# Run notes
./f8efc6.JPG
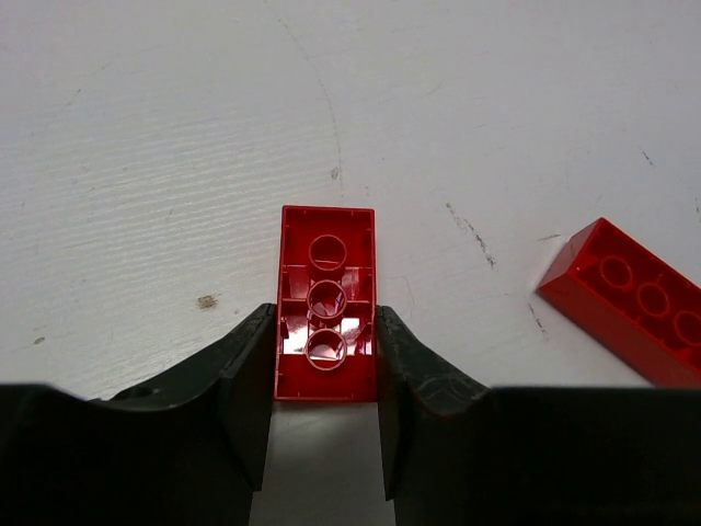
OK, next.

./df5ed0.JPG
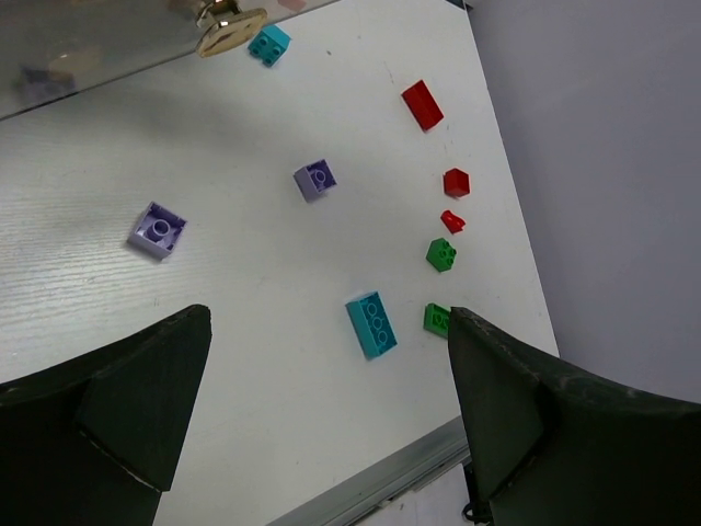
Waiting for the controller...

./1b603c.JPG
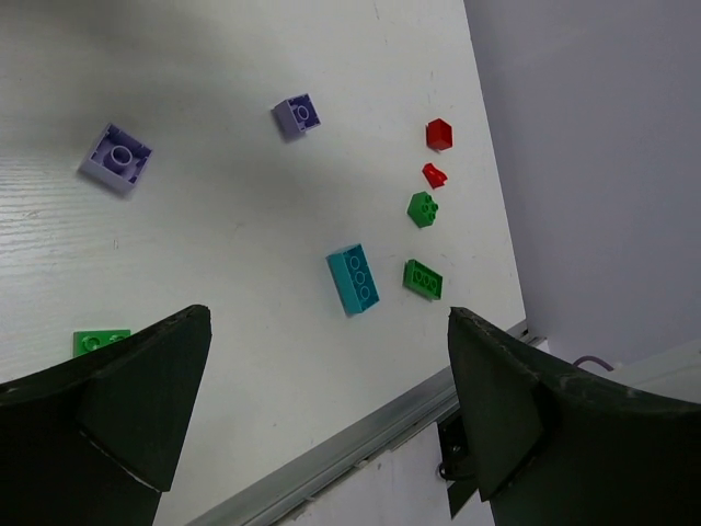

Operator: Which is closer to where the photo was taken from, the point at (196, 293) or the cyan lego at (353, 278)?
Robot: Between the point at (196, 293) and the cyan lego at (353, 278), the one that comes first in depth is the point at (196, 293).
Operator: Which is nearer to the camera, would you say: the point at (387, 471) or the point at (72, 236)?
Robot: Of the point at (387, 471) and the point at (72, 236), the shallower in depth is the point at (72, 236).
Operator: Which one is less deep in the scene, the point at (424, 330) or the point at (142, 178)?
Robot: Of the point at (424, 330) and the point at (142, 178), nearest the camera position is the point at (142, 178).
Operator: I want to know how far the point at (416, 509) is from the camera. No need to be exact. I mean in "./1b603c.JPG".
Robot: Along the camera's viewing axis, the point at (416, 509) is 47 cm out.
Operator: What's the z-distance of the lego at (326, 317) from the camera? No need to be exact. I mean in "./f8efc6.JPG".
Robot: The camera's distance to the lego at (326, 317) comes out to 13 cm.
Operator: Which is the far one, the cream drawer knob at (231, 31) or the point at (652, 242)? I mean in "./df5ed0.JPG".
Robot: Between the cream drawer knob at (231, 31) and the point at (652, 242), the greater distance from the camera belongs to the point at (652, 242).
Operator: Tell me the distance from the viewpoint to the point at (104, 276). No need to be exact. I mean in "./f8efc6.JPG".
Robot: Measured from the camera, the point at (104, 276) is 15 cm away.
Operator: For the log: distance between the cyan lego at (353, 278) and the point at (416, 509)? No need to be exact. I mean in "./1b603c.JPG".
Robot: The cyan lego at (353, 278) and the point at (416, 509) are 27 cm apart.
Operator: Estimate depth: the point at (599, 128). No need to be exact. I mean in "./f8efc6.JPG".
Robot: The camera's distance to the point at (599, 128) comes out to 21 cm.
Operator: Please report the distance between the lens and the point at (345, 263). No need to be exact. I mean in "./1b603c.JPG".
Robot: From the look of it, the point at (345, 263) is 42 cm from the camera.
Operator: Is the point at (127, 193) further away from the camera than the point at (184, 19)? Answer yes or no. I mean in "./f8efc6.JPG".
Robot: No
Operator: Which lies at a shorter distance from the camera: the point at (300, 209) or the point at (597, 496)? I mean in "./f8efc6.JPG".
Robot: Of the two, the point at (300, 209) and the point at (597, 496), the one nearest the camera is the point at (597, 496).
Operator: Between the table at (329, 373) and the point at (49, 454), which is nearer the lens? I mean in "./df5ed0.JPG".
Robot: When the point at (49, 454) and the table at (329, 373) are compared by distance to the camera, the closer is the point at (49, 454).
